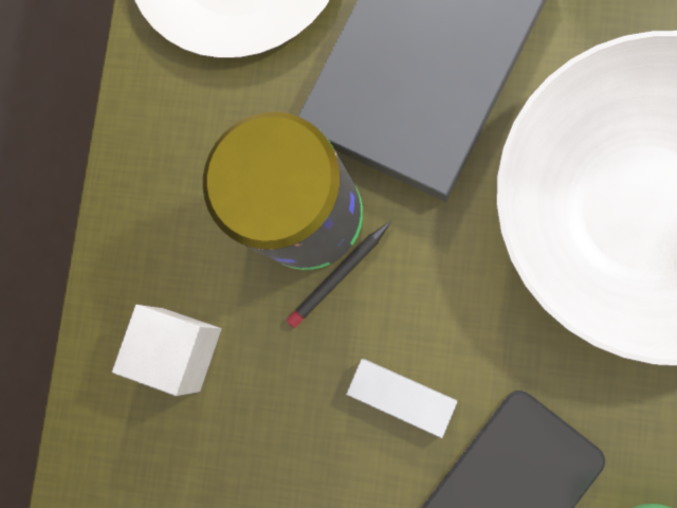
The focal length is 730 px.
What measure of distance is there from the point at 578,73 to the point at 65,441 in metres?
0.41

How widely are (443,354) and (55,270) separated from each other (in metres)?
0.59

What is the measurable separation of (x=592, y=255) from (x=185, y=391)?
269mm

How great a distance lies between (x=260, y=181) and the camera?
0.38 metres

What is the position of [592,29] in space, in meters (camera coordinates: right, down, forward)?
(0.168, -0.149, 0.474)

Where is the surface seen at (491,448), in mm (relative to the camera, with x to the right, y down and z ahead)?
(94, 119, 443)

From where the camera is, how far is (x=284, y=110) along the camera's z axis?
499 mm

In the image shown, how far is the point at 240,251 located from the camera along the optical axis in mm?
491

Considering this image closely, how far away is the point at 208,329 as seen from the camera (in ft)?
1.51

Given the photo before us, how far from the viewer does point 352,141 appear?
18.31 inches

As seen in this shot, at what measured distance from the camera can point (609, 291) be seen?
0.44 meters

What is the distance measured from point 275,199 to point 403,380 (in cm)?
14.7

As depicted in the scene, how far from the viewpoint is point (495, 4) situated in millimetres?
462

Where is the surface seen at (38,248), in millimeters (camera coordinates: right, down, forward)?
(-344, -7, 844)

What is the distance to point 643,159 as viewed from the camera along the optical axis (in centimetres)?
45.5

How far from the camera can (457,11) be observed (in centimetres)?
46.6

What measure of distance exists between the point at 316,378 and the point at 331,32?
0.774ft
